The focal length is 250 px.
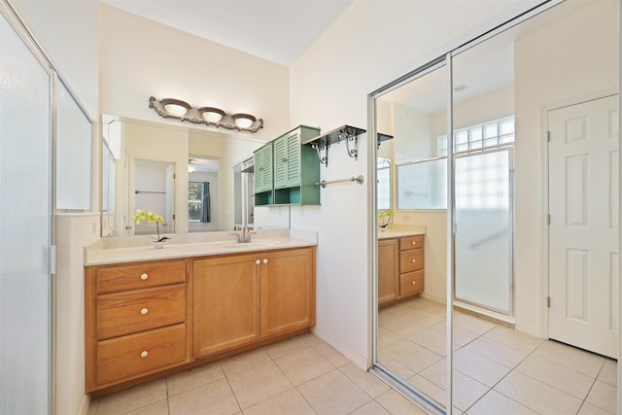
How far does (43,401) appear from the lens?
3.50 feet

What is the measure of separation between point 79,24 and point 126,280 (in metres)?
1.77

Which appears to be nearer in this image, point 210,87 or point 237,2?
point 237,2

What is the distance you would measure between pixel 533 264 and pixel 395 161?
38.5 inches

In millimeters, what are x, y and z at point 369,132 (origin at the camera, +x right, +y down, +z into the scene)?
(445, -567, 1898)

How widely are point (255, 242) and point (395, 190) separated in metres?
1.48

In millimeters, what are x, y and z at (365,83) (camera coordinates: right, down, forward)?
(416, -943, 1901)

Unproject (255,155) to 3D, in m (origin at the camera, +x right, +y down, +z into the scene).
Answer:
(-0.63, -0.59, 2.81)

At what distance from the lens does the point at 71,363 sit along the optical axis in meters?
1.25

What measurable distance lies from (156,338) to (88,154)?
4.61ft

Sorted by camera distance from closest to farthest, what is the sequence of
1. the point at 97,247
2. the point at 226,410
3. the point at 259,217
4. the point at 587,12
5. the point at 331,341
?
the point at 587,12 < the point at 226,410 < the point at 97,247 < the point at 331,341 < the point at 259,217

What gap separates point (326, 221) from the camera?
7.60 feet

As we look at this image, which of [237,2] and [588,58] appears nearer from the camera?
[588,58]

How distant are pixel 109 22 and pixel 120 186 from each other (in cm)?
133

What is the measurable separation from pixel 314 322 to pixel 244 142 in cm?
198

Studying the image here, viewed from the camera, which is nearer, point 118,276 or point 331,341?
point 118,276

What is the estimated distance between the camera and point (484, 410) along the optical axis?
1.37 m

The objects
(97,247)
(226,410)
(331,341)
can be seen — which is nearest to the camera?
(226,410)

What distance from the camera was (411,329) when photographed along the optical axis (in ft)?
5.85

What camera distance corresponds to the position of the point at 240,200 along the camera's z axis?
271 centimetres

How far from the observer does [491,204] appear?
138 centimetres

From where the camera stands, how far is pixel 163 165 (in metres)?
2.28

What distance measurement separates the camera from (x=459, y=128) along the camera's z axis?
143 cm
